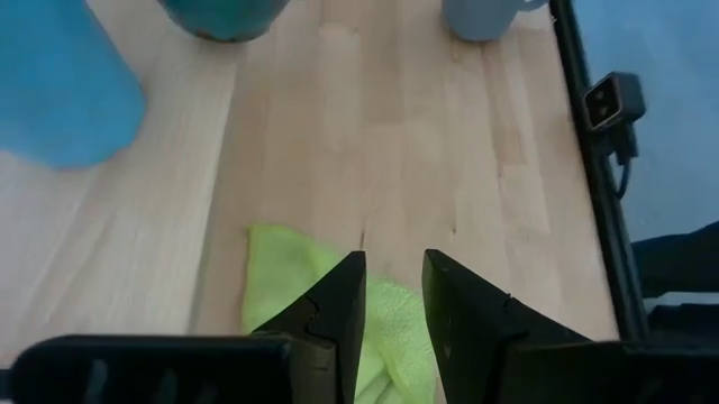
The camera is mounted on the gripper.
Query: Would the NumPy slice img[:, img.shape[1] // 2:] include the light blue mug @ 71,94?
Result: no
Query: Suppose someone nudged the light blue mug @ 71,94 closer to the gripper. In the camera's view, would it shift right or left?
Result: right
